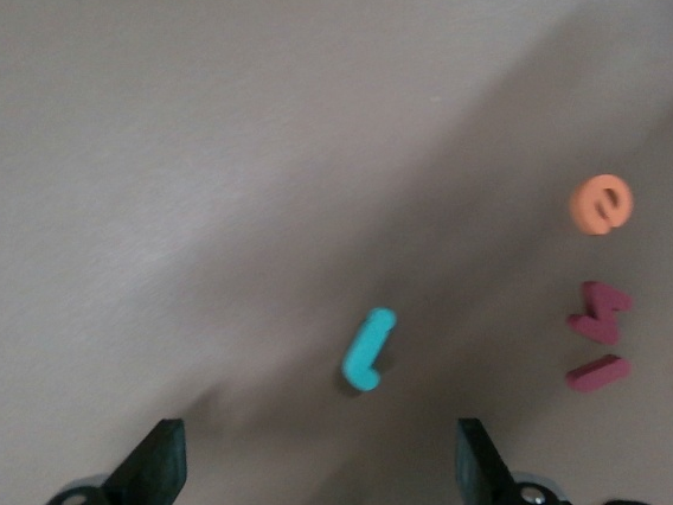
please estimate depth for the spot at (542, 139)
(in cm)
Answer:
It's about 20.4cm away.
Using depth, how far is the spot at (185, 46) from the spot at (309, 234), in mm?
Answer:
Around 88mm, point to point.
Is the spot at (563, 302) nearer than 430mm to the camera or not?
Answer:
yep
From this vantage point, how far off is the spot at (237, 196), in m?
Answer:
Estimated at 0.184m.
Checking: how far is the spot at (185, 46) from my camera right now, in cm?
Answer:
Looks like 18.1cm.
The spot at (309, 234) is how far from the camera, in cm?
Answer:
It's about 18.9cm away.
